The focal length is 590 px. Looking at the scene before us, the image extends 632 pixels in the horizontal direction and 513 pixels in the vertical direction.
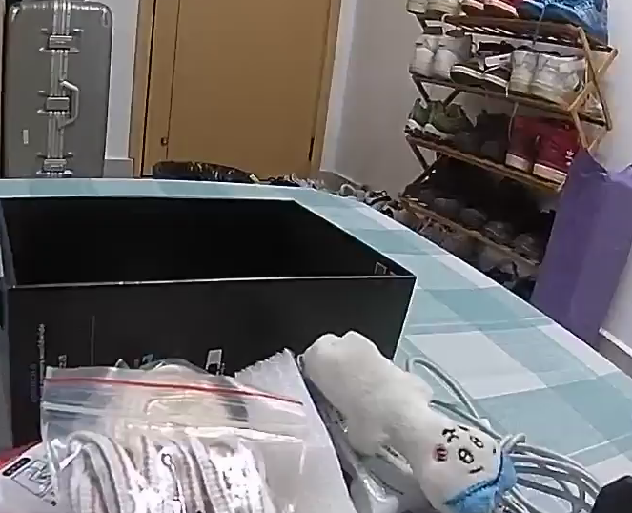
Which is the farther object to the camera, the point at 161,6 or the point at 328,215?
the point at 161,6

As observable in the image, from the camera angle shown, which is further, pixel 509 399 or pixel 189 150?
pixel 189 150

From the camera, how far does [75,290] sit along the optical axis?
184mm

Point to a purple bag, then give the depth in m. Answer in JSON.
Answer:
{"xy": [591, 254], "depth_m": 1.391}

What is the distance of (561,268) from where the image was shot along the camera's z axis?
1.44 m

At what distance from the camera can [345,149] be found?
2796 millimetres

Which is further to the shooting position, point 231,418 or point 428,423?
point 428,423

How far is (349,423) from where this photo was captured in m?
0.20

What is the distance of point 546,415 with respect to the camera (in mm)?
333

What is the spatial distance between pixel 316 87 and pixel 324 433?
268.6 cm

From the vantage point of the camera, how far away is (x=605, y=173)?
52.16 inches

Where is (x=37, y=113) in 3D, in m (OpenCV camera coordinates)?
(-0.865, -0.489, 1.706)

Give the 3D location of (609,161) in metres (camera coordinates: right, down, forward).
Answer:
(0.885, -0.298, 1.565)

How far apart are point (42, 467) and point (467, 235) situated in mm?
1780

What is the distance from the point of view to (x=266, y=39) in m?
2.52

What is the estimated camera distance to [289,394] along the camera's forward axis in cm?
19.7

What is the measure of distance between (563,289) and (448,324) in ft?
3.80

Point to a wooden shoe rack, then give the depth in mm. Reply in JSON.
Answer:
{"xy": [510, 92], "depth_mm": 1562}

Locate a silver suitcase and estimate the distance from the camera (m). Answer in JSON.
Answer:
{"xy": [59, 87], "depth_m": 1.709}

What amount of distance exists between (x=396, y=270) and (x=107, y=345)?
14.1 cm
